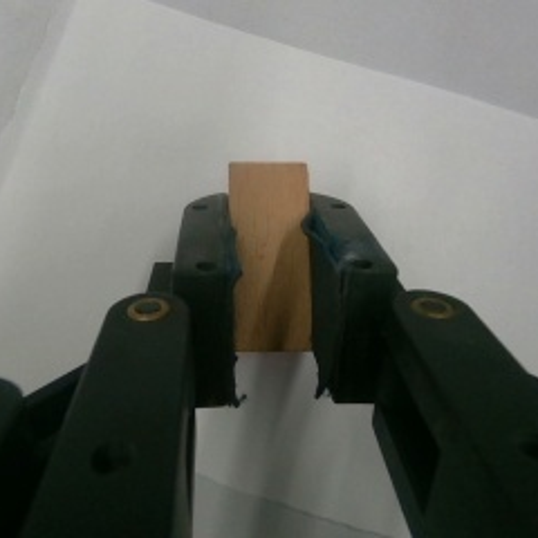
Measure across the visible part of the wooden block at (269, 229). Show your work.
Real span ≈ 3.6 cm
Edges: (268, 163), (272, 349)
Span in pixels = √((272 - 268)² + (349 - 163)²) = 186 px
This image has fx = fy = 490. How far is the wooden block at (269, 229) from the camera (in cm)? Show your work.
Depth = focal length × real span / span in pixels = 490 × 3.6 / 186 = 9.5 cm
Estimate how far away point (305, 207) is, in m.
0.095
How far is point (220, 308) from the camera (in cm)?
7.9
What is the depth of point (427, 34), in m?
0.119
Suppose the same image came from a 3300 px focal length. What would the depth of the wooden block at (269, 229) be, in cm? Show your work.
Depth = focal length × real span / span in pixels = 3300 × 3.6 / 186 = 63.9 cm
